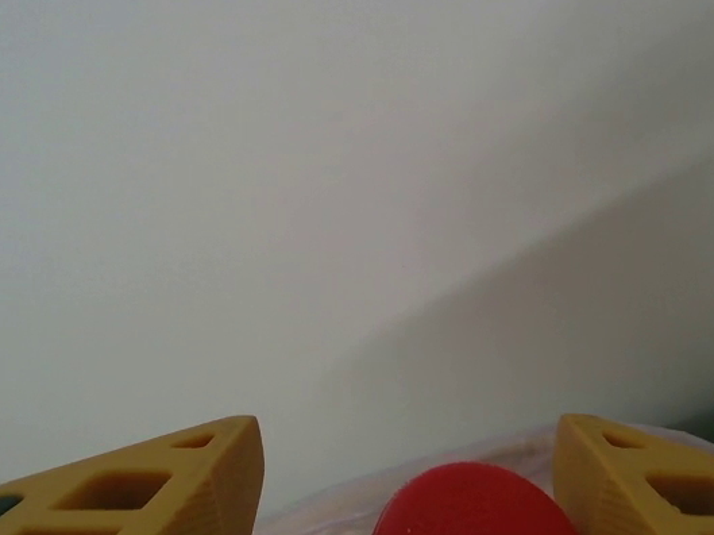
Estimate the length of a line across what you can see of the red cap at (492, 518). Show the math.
Actual span ~ 2.8 cm
Edges: (379, 518), (567, 518)
Span in the image = 567 - 379 = 188 px
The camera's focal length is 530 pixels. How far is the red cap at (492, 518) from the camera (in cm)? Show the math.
Distance = focal length * actual span / span in the image = 530 * 2.8 / 188 = 7.9 cm
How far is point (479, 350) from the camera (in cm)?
38.0
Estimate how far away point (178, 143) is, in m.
0.268
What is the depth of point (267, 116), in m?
0.257
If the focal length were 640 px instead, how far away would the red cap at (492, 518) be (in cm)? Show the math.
Distance = focal length * actual span / span in the image = 640 * 2.8 / 188 = 9.5 cm
